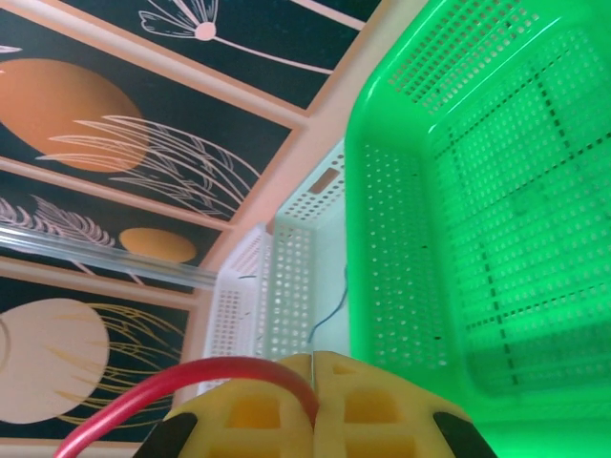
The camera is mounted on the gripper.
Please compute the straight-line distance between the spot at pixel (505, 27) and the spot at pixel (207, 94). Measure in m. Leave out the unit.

0.377

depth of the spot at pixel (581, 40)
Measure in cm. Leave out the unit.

30.6

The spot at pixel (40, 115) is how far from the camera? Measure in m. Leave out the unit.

0.575

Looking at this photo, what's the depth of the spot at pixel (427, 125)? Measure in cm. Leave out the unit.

44.3

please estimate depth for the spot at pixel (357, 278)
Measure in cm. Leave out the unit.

34.9

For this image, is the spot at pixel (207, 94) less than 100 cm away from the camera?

yes

